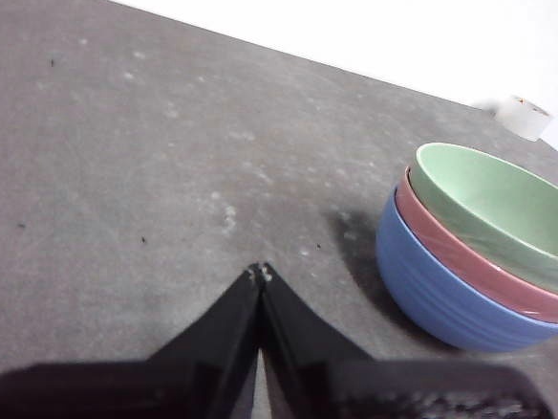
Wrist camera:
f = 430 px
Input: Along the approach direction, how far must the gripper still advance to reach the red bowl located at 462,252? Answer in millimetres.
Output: 122 millimetres
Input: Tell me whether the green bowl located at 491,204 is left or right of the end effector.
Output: right
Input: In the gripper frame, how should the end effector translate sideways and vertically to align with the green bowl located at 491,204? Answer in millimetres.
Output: right 197 millimetres; down 71 millimetres
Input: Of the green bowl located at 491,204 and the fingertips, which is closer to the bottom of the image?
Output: the fingertips
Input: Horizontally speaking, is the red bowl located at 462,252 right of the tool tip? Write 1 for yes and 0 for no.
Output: 1
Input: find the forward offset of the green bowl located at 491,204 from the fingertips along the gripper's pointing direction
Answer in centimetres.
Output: 24 centimetres
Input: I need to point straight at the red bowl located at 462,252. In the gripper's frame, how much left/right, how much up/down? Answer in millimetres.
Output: right 118 millimetres; down 53 millimetres
